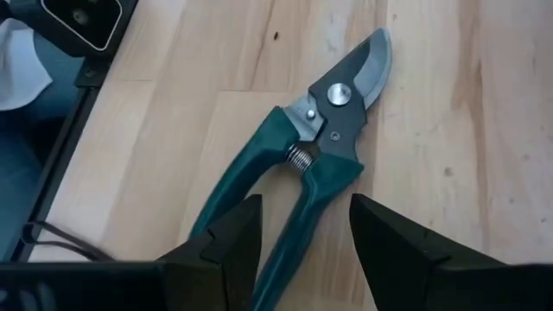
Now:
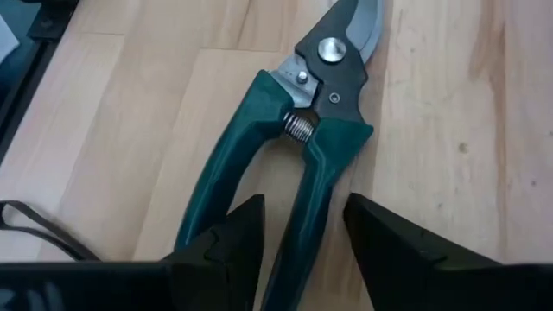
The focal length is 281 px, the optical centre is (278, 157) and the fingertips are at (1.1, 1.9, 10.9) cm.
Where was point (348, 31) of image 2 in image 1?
[356, 80]
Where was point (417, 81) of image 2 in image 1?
[407, 115]
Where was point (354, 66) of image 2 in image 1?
[357, 110]
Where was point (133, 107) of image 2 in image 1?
[164, 142]
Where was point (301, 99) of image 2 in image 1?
[307, 134]
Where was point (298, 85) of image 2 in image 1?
[306, 121]
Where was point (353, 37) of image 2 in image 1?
[360, 85]
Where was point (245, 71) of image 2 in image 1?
[259, 109]
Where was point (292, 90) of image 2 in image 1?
[300, 125]
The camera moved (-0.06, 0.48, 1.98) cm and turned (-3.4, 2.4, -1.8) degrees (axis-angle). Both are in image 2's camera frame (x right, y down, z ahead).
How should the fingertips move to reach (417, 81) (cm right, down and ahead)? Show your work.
Same point in image 1: (407, 115)
Lens distortion: small
With the camera's turn undone = (407, 115) rotated by (3.4, -2.4, 1.8) degrees = (396, 103)
Shift in y = 103 - 81 = 22 px
Pixels from centre = 103 - 157 = -54 px
Depth = (focal length · move down - pixels from centre · move ahead) / shift = (281 · 0.48 - (-54) · 1.98) / 22 = (134.88 - (-106.92)) / 22 = 241.8 / 22 = 11.0 cm
Right of the camera = (x - centre x) · depth / focal length = (417 - 278) · 11.0 / 281 = 5.4 cm
Down from the camera = (y - centre y) · depth / focal length = (81 - 157) · 11.0 / 281 = -3.0 cm
Offset = (right, down, depth) - fingertips = (5.4, -3.0, 11.0) - (1.1, 1.9, 10.9) = (4.3, -4.9, 0.1) cm
Between the fingers? no
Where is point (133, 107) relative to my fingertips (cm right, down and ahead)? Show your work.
Same point in image 1: (164, 142)
Lens distortion: small
With the camera's turn undone = (164, 142) rotated by (3.4, -2.4, 1.8) degrees = (150, 121)
Shift in x = 150 - 133 = 17 px
Pixels from centre = 150 - 278 = -128 px
Depth = (focal length · move right - pixels from centre · move ahead) / shift = (281 · (-0.06) - (-128) · 1.98) / 17 = (-16.86 - (-253.44)) / 17 = 236.58 / 17 = 13.9 cm
Right of the camera = (x - centre x) · depth / focal length = (133 - 278) · 13.9 / 281 = -7.2 cm
Down from the camera = (y - centre y) · depth / focal length = (107 - 157) · 13.9 / 281 = -2.5 cm
Offset = (right, down, depth) - fingertips = (-7.2, -2.5, 13.9) - (1.1, 1.9, 10.9) = (-8.3, -4.4, 3.0) cm
Between the fingers? no
